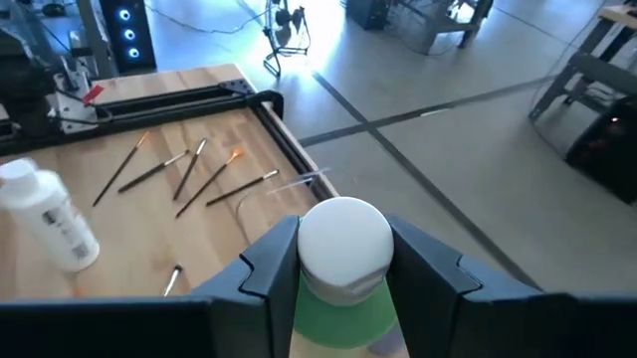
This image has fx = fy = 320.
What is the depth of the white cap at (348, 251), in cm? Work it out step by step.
True span ≈ 2.6 cm
Opposite edges: (299, 251), (392, 251)
Span in pixels = 392 - 299 = 93 px
Depth = focal length * true span / span in pixels = 320 * 2.6 / 93 = 8.9 cm
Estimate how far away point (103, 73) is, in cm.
148.3
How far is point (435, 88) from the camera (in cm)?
265.9
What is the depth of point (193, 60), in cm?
235.8
